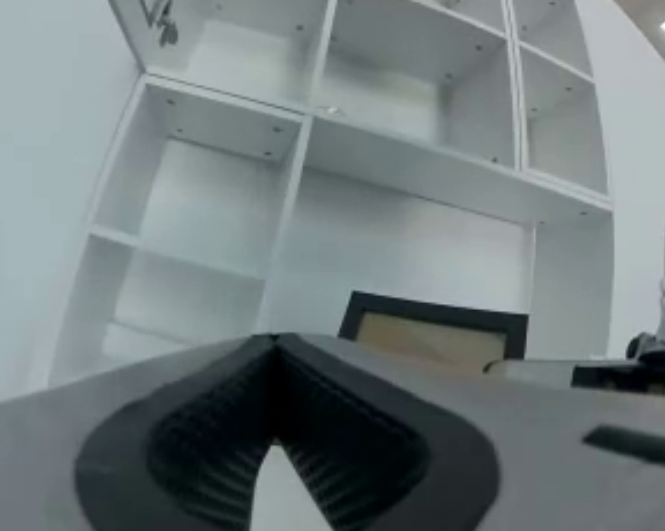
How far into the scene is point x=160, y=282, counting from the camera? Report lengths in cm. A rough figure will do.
Depth: 67 centimeters.
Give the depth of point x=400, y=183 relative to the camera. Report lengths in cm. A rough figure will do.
It's 76 centimeters away.
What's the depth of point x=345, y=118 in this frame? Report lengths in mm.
516 millimeters from the camera.
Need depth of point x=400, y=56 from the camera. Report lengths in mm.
About 752 millimeters.
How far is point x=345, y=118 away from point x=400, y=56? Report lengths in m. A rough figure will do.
Best guess: 0.39 meters.
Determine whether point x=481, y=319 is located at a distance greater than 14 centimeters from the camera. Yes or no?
yes
